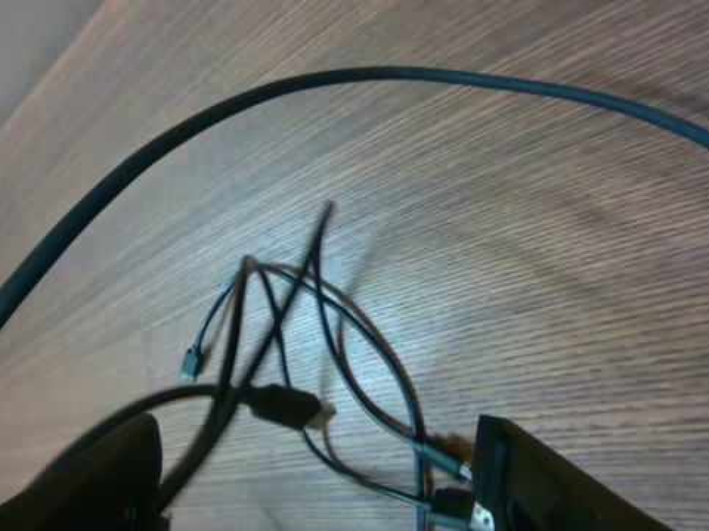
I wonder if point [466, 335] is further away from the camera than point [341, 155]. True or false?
false

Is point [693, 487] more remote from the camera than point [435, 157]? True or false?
false

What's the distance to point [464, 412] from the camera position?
about 20 centimeters

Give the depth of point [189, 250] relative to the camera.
about 30 centimeters

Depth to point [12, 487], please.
about 44 centimeters

